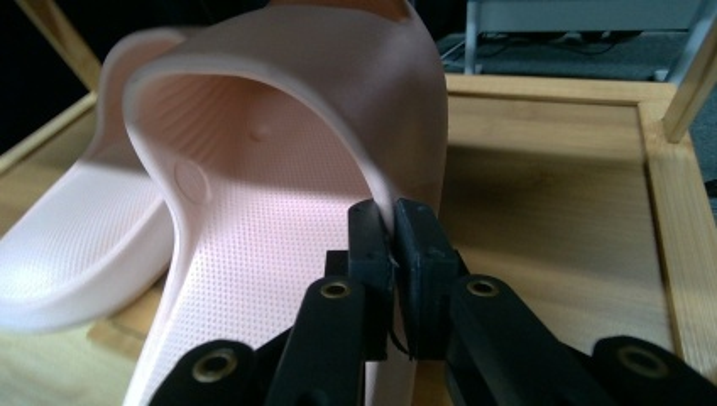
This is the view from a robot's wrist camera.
- the point at 680,188 vs the point at 516,120 closest: point at 680,188
- the point at 591,305 depth estimate (mm): 145
- the point at 663,60 depth (mm): 1378
